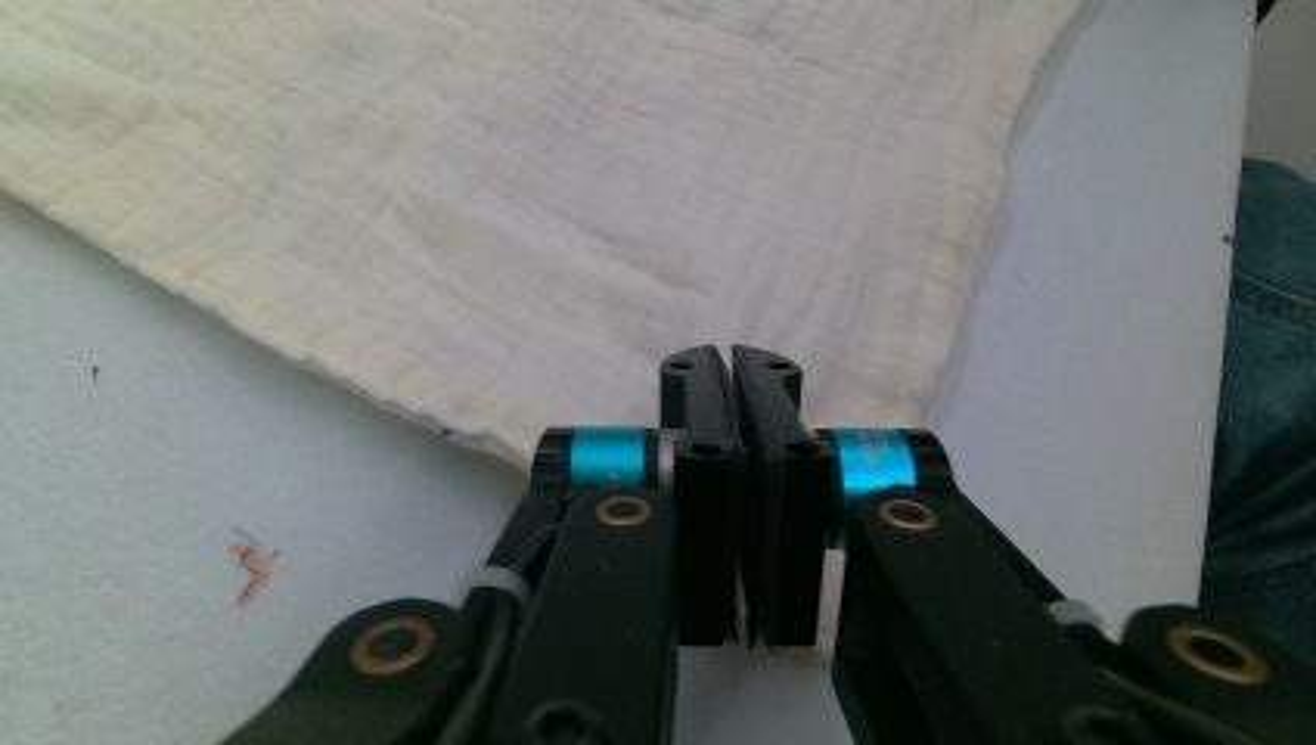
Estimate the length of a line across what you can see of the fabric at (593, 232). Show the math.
Actual size ≈ 20.6 cm
Edge pixels: (76, 232), (982, 232)
Apparent size = 982 - 76 = 906 px
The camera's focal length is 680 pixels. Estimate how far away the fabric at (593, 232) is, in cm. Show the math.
Distance from the camera = focal length * actual size / apparent size = 680 * 20.6 / 906 = 15.5 cm
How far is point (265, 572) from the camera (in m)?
0.11
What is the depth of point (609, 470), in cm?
8.2
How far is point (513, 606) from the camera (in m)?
0.06
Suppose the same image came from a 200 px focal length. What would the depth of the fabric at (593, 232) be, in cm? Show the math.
Distance from the camera = focal length * actual size / apparent size = 200 * 20.6 / 906 = 4.5 cm
